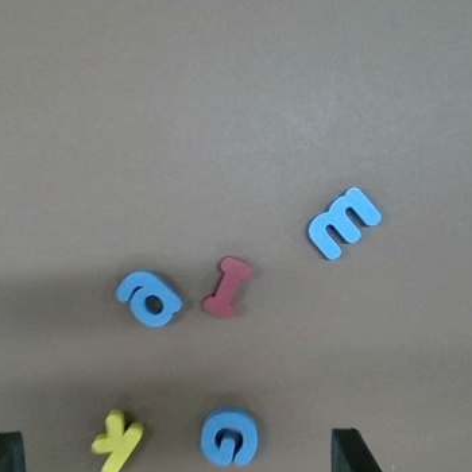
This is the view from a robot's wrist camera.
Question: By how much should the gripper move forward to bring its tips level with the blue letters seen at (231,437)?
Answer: 12 centimeters

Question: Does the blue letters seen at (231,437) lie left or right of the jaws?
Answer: Right

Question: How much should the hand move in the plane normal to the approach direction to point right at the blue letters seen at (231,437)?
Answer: Right: 2 centimeters; down: 6 centimeters

